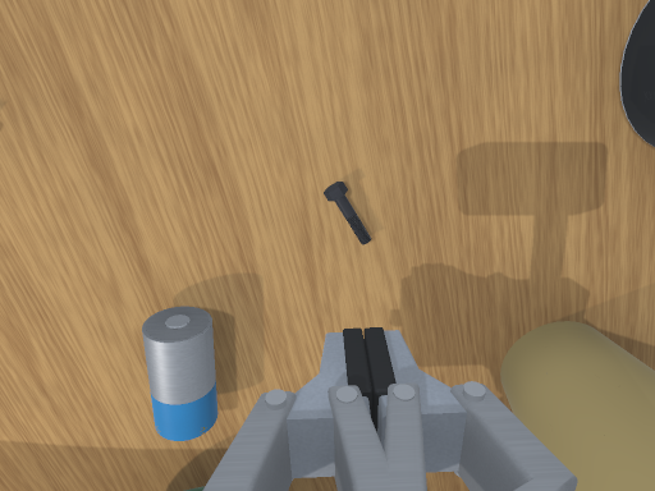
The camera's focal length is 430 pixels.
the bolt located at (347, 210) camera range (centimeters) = 20.2
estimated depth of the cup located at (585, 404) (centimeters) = 18.0
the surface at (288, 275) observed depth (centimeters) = 22.3
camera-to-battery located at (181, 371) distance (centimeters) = 20.6
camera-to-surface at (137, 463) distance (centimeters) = 27.2
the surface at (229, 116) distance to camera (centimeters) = 19.2
